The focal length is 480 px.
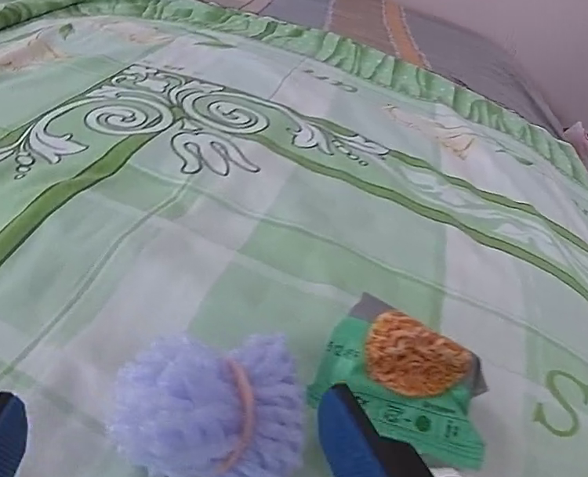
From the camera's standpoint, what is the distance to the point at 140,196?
10.97 inches

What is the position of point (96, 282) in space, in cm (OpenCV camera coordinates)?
(-9.5, 2.1, 21.8)

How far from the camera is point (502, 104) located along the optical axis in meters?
0.737

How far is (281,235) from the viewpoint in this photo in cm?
28.8

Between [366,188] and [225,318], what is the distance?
0.601 feet

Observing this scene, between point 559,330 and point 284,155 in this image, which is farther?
point 284,155

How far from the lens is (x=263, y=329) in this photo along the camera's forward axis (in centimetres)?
22.8

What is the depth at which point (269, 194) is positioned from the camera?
32.0cm

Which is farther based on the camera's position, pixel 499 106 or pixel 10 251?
pixel 499 106

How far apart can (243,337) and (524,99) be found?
33.60 inches

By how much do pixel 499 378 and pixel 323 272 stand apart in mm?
119

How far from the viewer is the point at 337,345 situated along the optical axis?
19.0 cm

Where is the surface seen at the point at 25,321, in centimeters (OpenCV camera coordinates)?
(-11.8, 3.7, 18.7)

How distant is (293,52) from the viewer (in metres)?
0.613

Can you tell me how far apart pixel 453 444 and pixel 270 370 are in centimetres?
8.2

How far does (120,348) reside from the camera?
0.194 meters

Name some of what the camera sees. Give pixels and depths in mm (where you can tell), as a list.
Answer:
- green bedspread [92, 226]: 246 mm
- purple foam net [210, 422]

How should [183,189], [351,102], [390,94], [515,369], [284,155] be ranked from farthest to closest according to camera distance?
1. [390,94]
2. [351,102]
3. [284,155]
4. [183,189]
5. [515,369]
